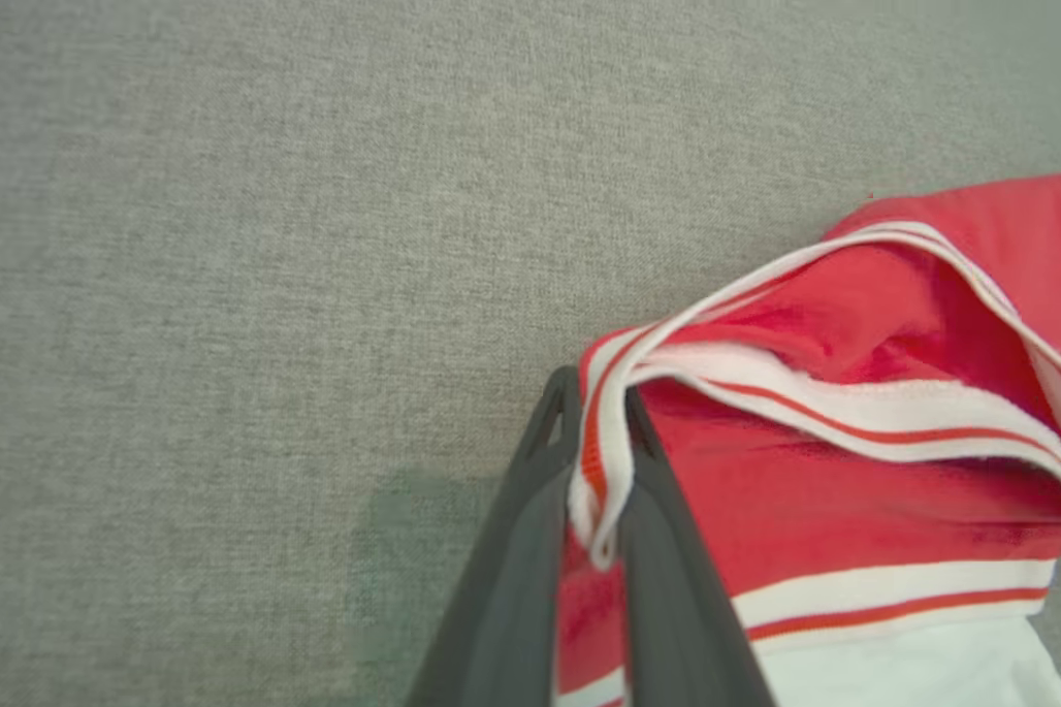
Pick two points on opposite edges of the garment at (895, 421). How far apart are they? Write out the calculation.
True size ~ 12.0 cm
Opposite edges: (856, 212), (934, 626)
Size in pixels = sqrt((934 - 856)**2 + (626 - 212)**2) = 421 px
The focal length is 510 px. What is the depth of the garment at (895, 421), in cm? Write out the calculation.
Distance = focal length * true size / size in pixels = 510 * 12.0 / 421 = 14.5 cm
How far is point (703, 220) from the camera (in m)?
0.157
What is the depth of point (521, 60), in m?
0.156
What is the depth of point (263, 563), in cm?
10.4
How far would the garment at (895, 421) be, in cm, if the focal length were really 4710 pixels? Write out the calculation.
Distance = focal length * true size / size in pixels = 4710 * 12.0 / 421 = 134.3 cm
